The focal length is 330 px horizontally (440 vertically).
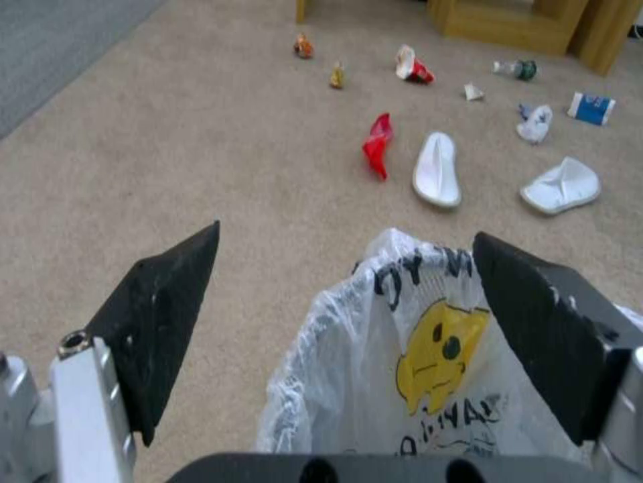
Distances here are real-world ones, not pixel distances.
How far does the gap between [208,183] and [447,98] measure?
79.4 centimetres

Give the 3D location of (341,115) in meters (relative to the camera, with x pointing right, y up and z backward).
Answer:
(0.056, 0.272, -0.914)

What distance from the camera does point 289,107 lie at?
0.907 m

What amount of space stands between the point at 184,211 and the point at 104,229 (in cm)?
13.5

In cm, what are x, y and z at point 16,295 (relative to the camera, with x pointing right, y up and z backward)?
(-45.5, -5.7, -47.9)

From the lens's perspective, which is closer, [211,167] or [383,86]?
[211,167]

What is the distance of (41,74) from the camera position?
88.0 centimetres

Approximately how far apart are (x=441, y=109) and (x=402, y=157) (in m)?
0.298

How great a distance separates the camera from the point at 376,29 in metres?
1.409

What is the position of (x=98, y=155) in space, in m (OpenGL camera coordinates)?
(-0.476, 0.142, -0.688)

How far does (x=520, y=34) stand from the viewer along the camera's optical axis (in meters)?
1.453

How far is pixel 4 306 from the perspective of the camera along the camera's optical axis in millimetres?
467

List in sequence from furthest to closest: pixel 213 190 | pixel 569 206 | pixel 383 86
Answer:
pixel 383 86
pixel 569 206
pixel 213 190

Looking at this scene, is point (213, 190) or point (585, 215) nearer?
point (213, 190)

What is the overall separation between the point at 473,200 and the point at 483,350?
1.868 feet

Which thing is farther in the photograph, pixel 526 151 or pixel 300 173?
pixel 526 151

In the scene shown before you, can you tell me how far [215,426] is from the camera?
410mm

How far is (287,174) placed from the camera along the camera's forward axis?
727 mm

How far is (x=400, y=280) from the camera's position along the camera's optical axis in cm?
22.3

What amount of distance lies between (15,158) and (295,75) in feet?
2.351

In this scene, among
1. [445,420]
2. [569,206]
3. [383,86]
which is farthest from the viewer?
[383,86]

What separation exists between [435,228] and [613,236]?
424mm

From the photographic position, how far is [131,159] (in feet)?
2.278
